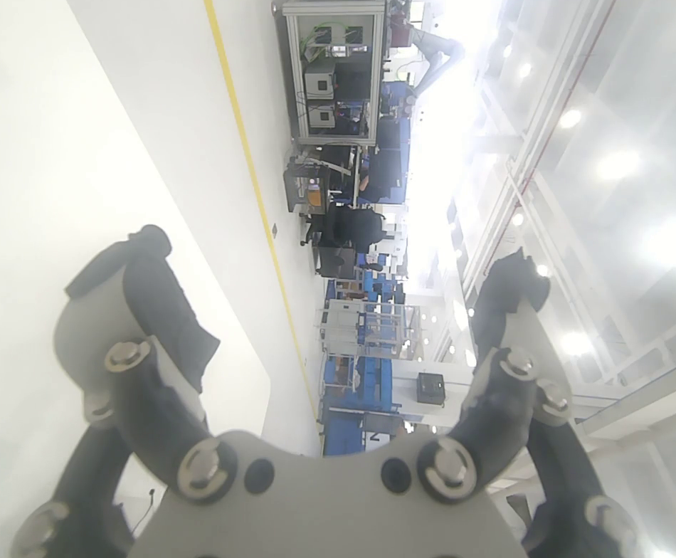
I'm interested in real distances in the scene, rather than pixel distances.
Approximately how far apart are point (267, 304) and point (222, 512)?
113.00 inches

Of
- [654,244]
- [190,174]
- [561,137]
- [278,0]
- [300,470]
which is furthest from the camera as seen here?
[561,137]

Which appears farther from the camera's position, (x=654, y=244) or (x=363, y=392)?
(x=363, y=392)

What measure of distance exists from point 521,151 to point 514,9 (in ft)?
8.245

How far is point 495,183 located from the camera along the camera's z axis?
6135mm

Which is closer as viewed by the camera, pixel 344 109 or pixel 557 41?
pixel 344 109

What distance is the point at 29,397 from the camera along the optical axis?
0.292 m

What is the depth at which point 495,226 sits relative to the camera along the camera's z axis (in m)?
6.189

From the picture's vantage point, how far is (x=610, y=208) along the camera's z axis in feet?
13.744

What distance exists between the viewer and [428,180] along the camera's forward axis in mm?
6279

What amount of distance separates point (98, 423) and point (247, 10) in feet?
8.450

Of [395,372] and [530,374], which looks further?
[395,372]

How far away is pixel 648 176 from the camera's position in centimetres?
356.6

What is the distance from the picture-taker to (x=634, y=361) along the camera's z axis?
394.6 cm

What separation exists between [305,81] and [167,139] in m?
1.923

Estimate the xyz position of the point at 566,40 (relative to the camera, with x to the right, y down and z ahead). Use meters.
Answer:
(3.432, -3.614, 4.466)

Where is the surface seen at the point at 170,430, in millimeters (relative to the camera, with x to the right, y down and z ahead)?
(-37, 33, 74)

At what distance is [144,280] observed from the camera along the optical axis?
95 millimetres

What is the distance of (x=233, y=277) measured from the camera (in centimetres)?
214.1

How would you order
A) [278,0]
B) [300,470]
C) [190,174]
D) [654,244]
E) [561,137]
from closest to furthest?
[300,470], [190,174], [278,0], [654,244], [561,137]

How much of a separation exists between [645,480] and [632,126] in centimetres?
432.3

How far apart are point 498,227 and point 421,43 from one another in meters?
3.944

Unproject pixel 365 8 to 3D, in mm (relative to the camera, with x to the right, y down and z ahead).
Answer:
(210, -2084, 2247)
